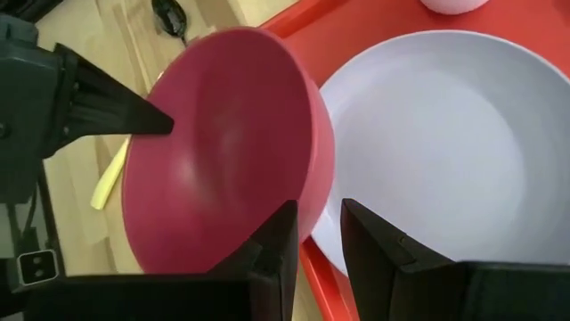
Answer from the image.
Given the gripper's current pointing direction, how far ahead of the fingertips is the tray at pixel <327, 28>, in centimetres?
27.6 centimeters.
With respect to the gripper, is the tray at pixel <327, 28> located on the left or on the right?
Right.
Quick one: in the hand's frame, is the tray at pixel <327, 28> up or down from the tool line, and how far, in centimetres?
8.6 centimeters up.
